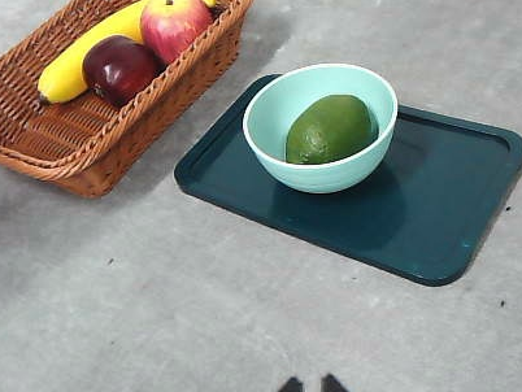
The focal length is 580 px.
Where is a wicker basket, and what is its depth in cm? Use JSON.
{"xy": [27, 126], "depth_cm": 58.2}
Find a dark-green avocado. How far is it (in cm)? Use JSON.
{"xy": [330, 129], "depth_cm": 44.4}
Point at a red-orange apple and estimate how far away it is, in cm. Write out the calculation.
Position in the image: (175, 22)
Edge pixels: (153, 1), (192, 41)
Span in the image = √((192 - 153)² + (41 - 1)²) = 56 px
True span ≈ 5.6 cm
Distance from the camera = focal length · true span / span in the image = 580 · 5.6 / 56 = 58.0 cm
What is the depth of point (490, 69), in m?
0.545
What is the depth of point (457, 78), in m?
0.545
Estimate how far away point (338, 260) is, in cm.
44.0
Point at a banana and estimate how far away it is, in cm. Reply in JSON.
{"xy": [79, 56], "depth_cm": 57.0}
